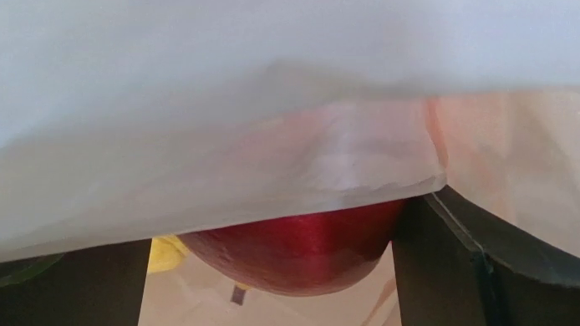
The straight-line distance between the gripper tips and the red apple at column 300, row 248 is three centimetres.
